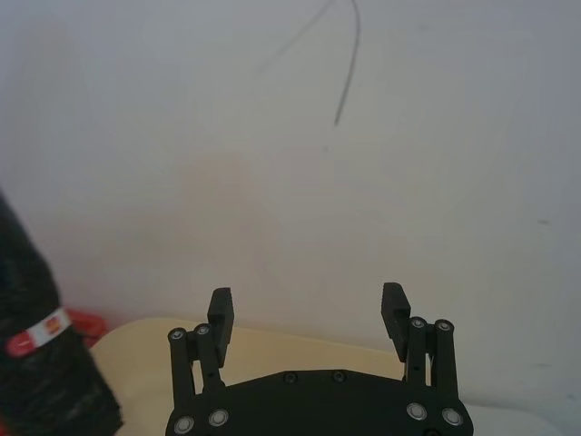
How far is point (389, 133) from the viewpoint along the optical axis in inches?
11.57

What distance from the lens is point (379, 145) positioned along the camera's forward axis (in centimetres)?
30.0

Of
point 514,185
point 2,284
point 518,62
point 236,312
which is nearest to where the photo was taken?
point 2,284

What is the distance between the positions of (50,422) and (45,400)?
1.1cm

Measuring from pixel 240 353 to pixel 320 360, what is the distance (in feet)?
0.29

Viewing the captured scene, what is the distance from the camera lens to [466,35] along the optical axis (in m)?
0.26

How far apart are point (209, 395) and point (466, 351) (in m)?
0.34

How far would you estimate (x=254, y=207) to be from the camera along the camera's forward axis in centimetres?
34.5

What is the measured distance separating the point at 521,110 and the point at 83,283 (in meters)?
0.48

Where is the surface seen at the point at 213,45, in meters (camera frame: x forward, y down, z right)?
(0.292, -0.142, -0.064)

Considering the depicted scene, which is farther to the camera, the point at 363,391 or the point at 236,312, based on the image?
the point at 236,312

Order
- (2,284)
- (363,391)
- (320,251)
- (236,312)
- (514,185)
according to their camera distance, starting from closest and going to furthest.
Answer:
(363,391) < (2,284) < (514,185) < (320,251) < (236,312)

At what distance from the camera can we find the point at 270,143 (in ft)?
1.03

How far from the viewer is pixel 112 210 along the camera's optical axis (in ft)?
1.25

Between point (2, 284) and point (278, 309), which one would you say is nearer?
point (2, 284)

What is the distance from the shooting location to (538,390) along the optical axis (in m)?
0.36

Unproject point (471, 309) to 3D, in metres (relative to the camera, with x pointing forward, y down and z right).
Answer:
(0.344, 0.089, 0.174)

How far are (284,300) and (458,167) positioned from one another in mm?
214

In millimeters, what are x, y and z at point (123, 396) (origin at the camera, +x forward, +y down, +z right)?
(375, 189, -179)

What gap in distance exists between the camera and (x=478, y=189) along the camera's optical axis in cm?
30.1

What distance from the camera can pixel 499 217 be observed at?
307 millimetres

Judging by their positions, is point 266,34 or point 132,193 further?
point 132,193

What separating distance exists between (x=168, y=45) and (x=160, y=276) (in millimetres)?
239
